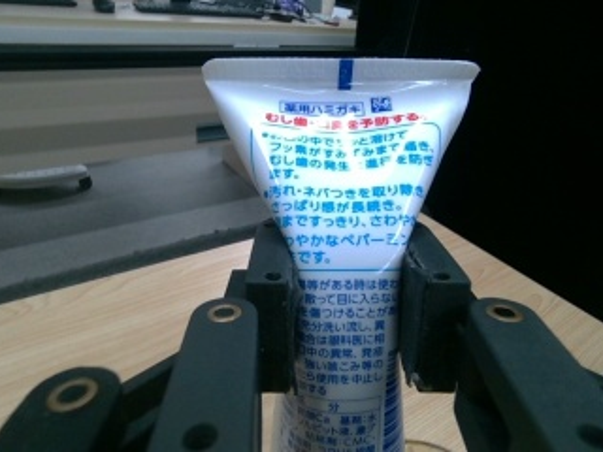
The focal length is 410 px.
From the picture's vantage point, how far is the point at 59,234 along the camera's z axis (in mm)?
1397

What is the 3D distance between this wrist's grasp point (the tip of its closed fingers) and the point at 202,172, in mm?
1896

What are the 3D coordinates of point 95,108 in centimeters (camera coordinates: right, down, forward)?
(-60.0, -34.3, 117.6)

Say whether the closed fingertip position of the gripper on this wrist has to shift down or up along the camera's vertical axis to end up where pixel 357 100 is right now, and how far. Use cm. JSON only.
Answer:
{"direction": "up", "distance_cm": 3.6}

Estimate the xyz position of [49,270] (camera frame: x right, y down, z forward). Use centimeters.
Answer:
(-77.3, 13.6, 124.0)

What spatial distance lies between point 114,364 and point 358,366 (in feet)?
1.01

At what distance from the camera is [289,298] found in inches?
3.02

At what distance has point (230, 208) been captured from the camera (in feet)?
5.49

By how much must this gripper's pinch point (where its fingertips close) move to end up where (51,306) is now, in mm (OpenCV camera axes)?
(-242, 68, 264)

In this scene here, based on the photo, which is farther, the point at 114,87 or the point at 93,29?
the point at 114,87

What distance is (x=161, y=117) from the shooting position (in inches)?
51.11

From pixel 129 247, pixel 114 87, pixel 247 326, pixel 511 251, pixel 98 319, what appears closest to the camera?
pixel 247 326

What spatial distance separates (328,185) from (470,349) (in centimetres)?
4.2

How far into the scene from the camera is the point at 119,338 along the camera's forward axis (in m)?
0.35

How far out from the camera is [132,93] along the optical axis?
1210 mm

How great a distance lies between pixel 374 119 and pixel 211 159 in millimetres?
2059

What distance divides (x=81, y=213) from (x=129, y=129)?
0.46 meters

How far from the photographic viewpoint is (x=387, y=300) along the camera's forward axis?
0.09 m

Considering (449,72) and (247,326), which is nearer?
(247,326)

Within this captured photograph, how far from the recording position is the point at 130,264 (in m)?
1.30

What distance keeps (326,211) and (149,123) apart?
1.33m

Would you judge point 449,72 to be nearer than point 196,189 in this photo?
Yes

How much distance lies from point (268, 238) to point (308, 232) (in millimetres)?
10

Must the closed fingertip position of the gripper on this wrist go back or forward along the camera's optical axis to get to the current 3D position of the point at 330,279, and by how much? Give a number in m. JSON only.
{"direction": "back", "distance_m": 0.027}

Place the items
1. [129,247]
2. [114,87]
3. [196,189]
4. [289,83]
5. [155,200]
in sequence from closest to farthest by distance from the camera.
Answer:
[289,83] < [114,87] < [129,247] < [155,200] < [196,189]

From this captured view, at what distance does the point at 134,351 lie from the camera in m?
0.34

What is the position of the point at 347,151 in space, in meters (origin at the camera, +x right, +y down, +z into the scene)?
(0.010, -0.016, 0.090)
